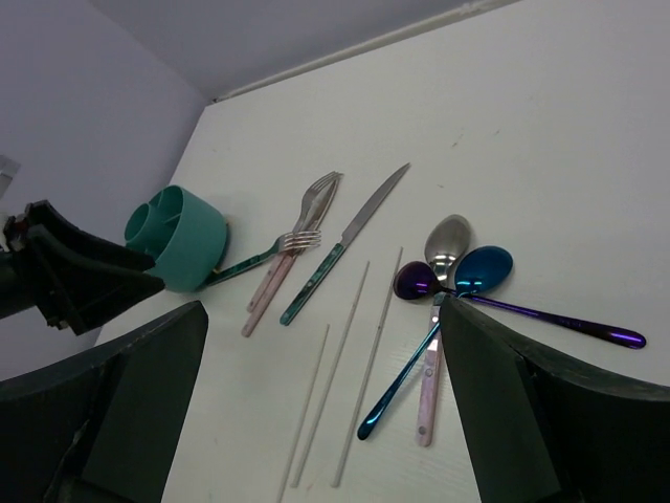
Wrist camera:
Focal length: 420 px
Input: Measure how far the surface at column 441, row 405 and the surface at column 371, row 69 are from each other. (in m) Return JSON.
Output: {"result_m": 0.463}
Input: Is it the surface at column 92, row 482 or the surface at column 382, row 363 that's farther from the camera? Return JSON.
Output: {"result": "surface at column 382, row 363"}
Input: I'd like the distance from the camera to the surface at column 441, row 405. (in m) Return JSON.
Output: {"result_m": 0.331}
Input: Identify the one closer to the camera: the surface at column 338, row 148 or the surface at column 515, row 365. Return JSON.
Output: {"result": "surface at column 515, row 365"}
Input: camera to the surface at column 371, row 69 distance pls
(in m) Return JSON.
Output: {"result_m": 0.588}
Input: Say the depth of the surface at column 95, row 186. (in m) Return JSON.
Output: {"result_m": 0.774}
Input: How far are the surface at column 382, row 363 and the surface at column 515, row 365 from each other in m? Return JSON.
Output: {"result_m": 0.302}
Input: Judging from the image, how far is the surface at column 92, row 482 from the surface at column 338, row 148 in m? Return JSON.
Output: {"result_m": 0.514}
